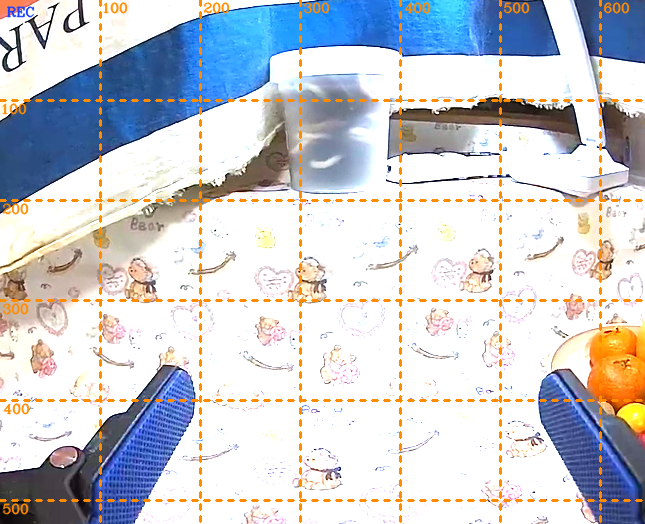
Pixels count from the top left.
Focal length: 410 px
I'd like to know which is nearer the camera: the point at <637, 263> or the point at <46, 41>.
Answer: point at <46, 41>
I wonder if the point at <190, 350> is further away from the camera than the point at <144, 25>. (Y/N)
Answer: Y
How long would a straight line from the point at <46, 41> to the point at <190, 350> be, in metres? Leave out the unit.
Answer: 0.261
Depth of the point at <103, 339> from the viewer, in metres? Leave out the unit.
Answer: 0.302
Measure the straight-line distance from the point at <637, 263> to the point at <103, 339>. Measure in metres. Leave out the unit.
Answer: 0.491
